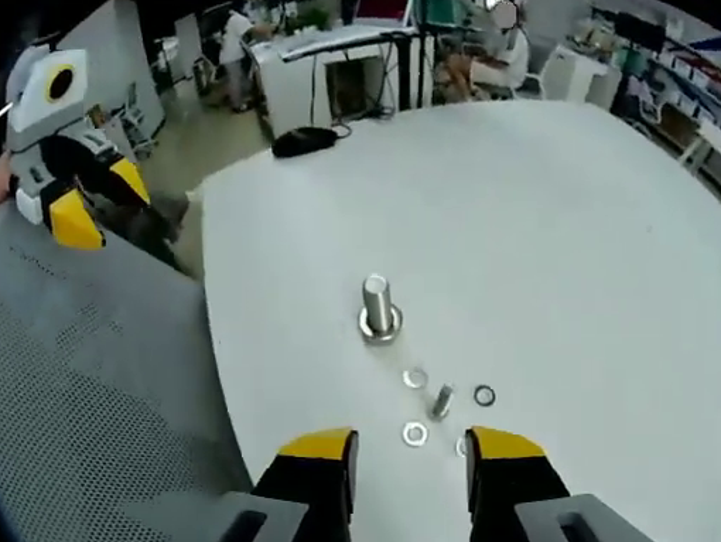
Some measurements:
(1) Can you tell how far point [217, 105] is from the camera?
Options: 11.9 ft | 22.4 ft | 3.4 ft | 6.3 ft
Solution: 11.9 ft
(2) How big is the depth gap between point [294, 96] and point [437, 293]?
Options: 2.9 ft | 5.1 ft
Solution: 5.1 ft
(3) What's the camera's distance to point [491, 321]?
Options: 1.3 ft | 0.8 ft
Solution: 0.8 ft
(4) Measure the straight-line distance from point [437, 293] to point [217, 105].
Options: 15.7 ft | 23.2 ft | 10.6 ft
Solution: 15.7 ft
(5) I need to know if point [173, 126] is closer than 30 ft to the camera.
Options: Yes | No
Solution: Yes
(6) Let me check the distance from point [294, 96] to point [588, 404].
Options: 3.7 ft | 7.4 ft
Solution: 7.4 ft
